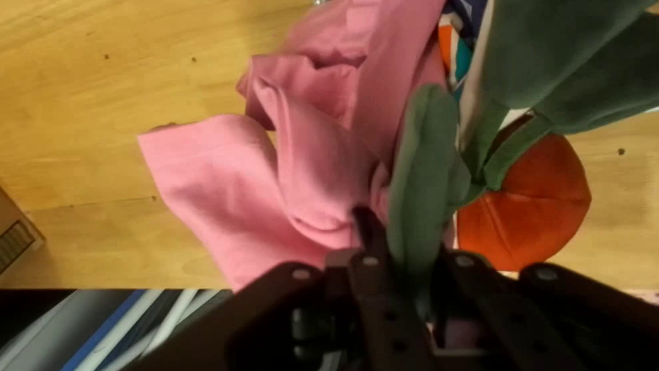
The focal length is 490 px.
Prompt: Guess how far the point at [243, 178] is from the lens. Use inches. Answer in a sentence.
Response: From the lens, the point at [243, 178] is about 8.7 inches away.

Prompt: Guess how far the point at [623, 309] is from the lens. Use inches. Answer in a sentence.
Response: From the lens, the point at [623, 309] is about 4.4 inches away.

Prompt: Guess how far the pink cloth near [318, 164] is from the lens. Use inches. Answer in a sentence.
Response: From the lens, the pink cloth near [318, 164] is about 7.3 inches away.

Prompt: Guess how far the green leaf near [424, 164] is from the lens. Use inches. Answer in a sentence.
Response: From the lens, the green leaf near [424, 164] is about 5.7 inches away.

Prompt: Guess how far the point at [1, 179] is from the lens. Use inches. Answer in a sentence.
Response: From the lens, the point at [1, 179] is about 24.0 inches away.

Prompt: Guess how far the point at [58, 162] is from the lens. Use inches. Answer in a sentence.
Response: From the lens, the point at [58, 162] is about 22.0 inches away.

